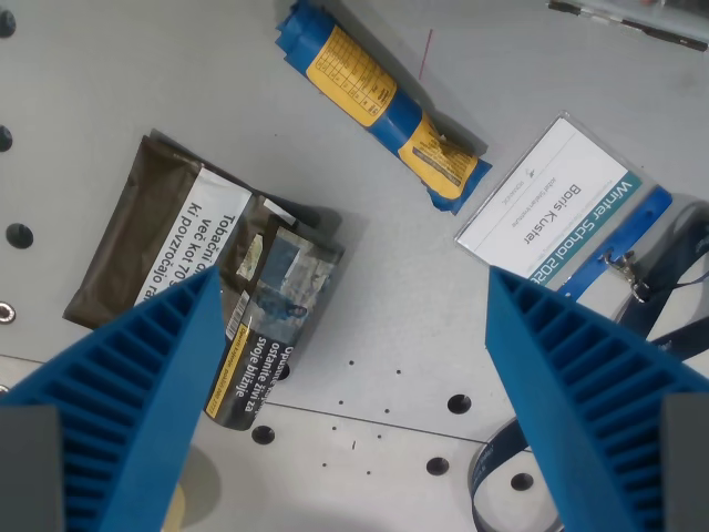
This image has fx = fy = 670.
**Tell me the distance between the camera and the blue bag @ column 379, row 102.
A: 384 mm B: 267 mm**
A

**Distance between the white name badge @ column 551, row 205 and the grey table @ column 388, row 321 please
A: 35 mm B: 138 mm C: 69 mm**
B

**What's the distance from my viewpoint to the dark tobacco pouch @ column 135, row 242?
A: 729 mm B: 279 mm C: 451 mm**
C

**Please report the distance between the lens and the white name badge @ column 551, row 205.
A: 900 mm B: 1282 mm C: 444 mm D: 632 mm**
C

**Depth of the blue lanyard @ column 654, row 299 from the viewer?
A: 107 mm B: 221 mm C: 52 mm D: 454 mm**
D

